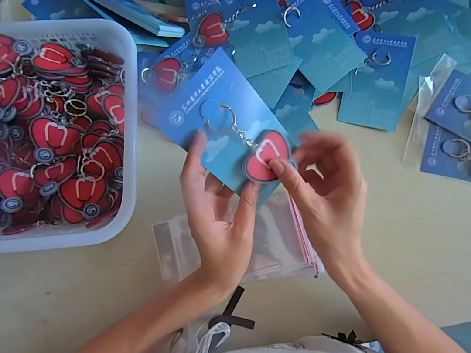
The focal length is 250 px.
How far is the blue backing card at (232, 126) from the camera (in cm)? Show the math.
Endpoints: (179, 87), (278, 186)
True size ≈ 12.6 cm
Size in the image = sqrt((278 - 179)^2 + (186 - 87)^2) = 140 px
Distance = focal length * true size / size in the image = 250 * 12.6 / 140 = 22.5 cm
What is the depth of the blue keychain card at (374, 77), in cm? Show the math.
Endpoints: (386, 33), (366, 127)
True size ≈ 13.7 cm
Size in the image = sqrt((386 - 366)^2 + (127 - 33)^2) = 96 px
Distance = focal length * true size / size in the image = 250 * 13.7 / 96 = 35.7 cm
